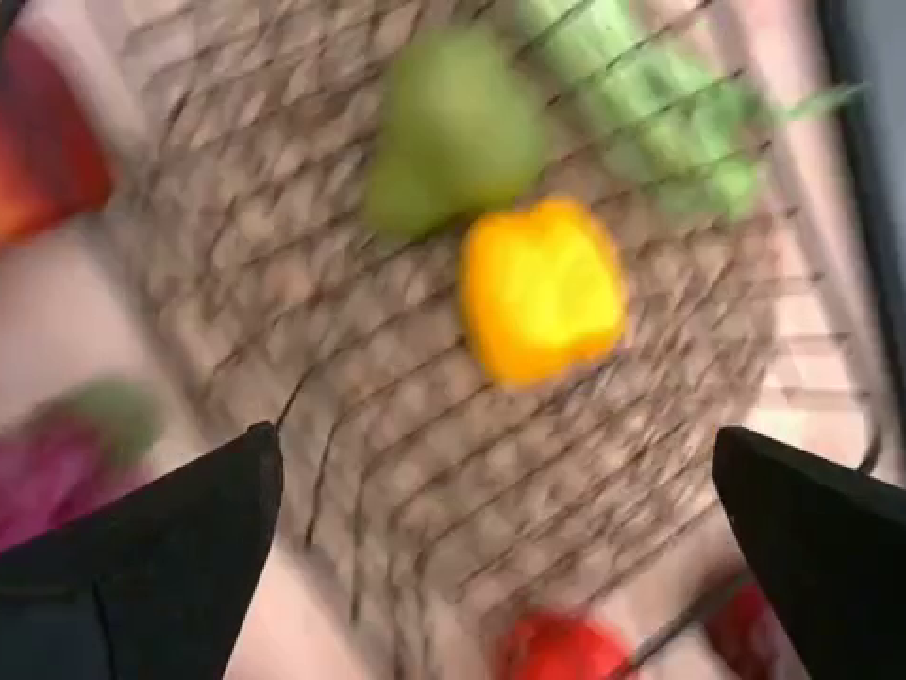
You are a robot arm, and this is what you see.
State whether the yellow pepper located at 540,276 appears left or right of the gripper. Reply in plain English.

The yellow pepper located at 540,276 is positioned to the gripper's right.

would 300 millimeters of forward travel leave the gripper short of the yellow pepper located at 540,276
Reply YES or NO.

NO.

